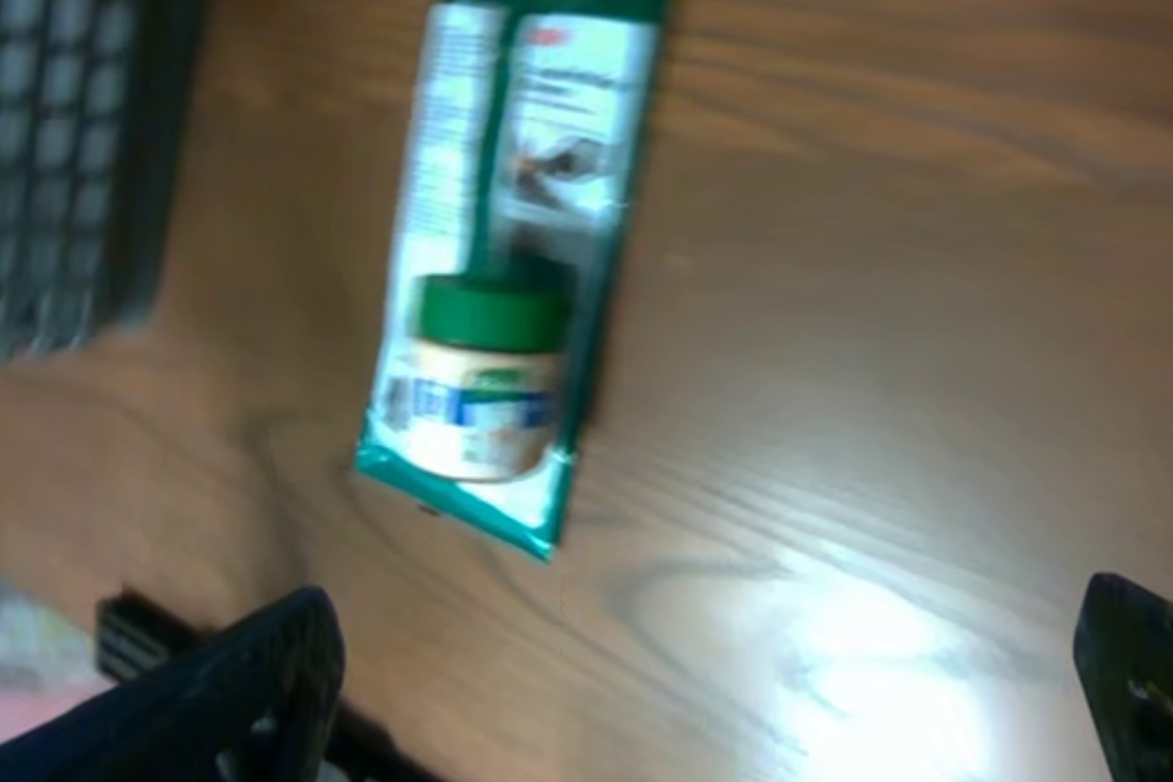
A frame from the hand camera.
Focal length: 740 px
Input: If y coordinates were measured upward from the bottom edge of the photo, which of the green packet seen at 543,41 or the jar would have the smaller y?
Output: The jar.
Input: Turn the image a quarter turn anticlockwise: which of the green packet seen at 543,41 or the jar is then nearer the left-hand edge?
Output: The green packet.
